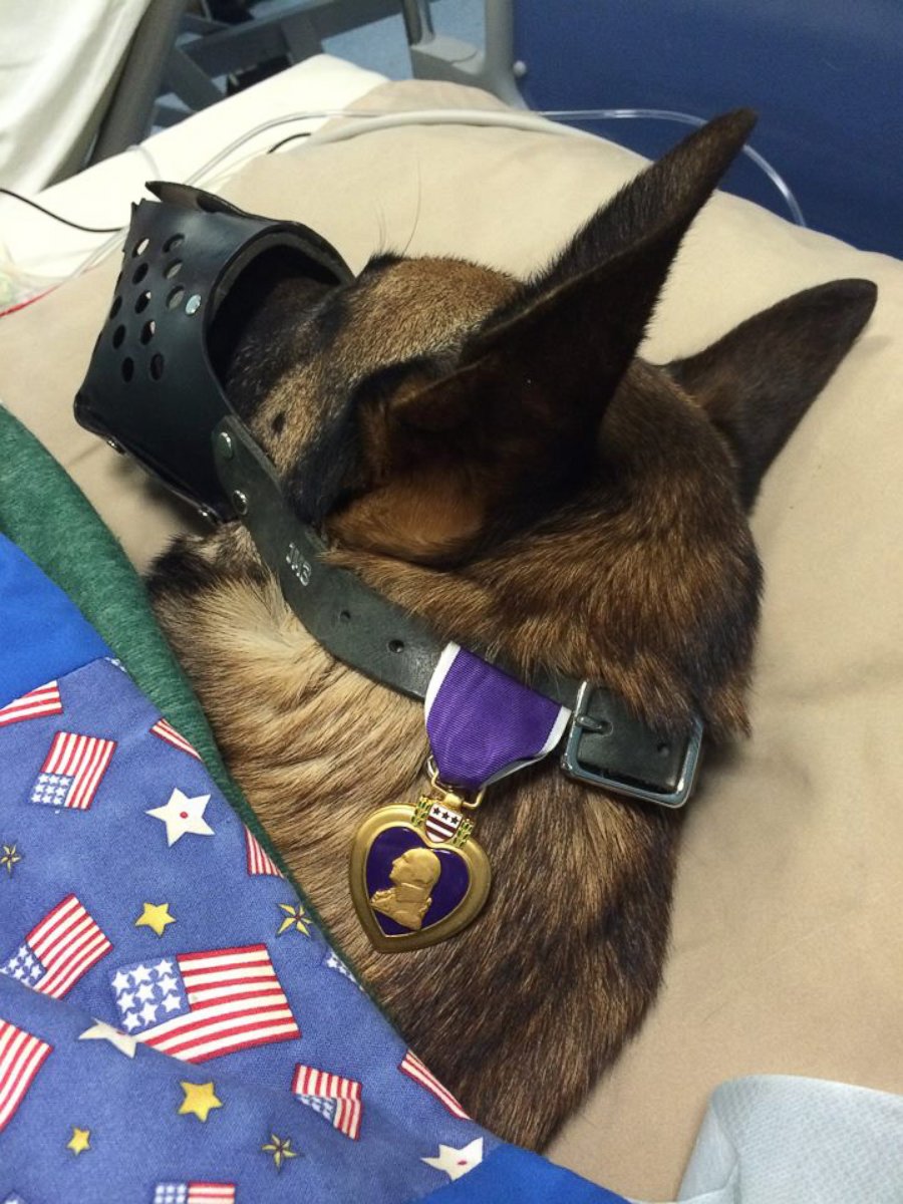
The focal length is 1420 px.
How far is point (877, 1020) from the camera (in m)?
0.373
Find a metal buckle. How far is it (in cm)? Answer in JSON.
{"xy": [612, 770], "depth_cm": 35.8}
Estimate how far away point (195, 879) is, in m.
0.328
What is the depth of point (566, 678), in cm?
35.3
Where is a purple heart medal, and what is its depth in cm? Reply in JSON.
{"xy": [437, 830], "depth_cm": 35.9}
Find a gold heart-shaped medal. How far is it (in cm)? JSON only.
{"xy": [416, 874], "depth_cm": 35.6}
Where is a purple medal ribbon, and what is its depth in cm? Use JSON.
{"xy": [486, 721], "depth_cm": 35.0}
